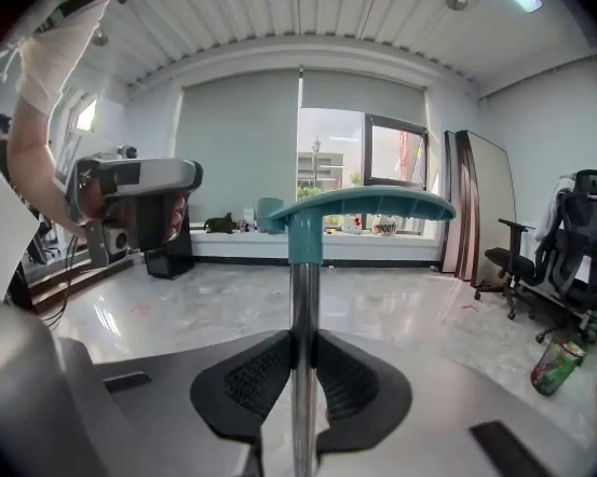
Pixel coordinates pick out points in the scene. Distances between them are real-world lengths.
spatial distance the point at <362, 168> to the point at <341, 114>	2.6 feet
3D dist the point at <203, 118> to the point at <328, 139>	5.9 feet
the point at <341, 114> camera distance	6.0 feet
